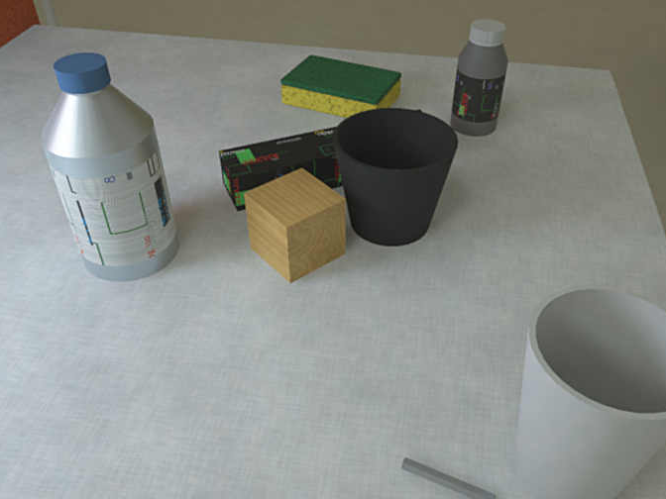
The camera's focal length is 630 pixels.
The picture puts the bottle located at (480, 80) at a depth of 566mm.
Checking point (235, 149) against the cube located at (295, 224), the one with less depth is the cube located at (295, 224).
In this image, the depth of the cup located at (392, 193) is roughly 435mm.
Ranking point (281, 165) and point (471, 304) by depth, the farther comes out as point (281, 165).
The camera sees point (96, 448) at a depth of 350mm.
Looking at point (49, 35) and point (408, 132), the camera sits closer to point (408, 132).
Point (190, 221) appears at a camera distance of 504mm.
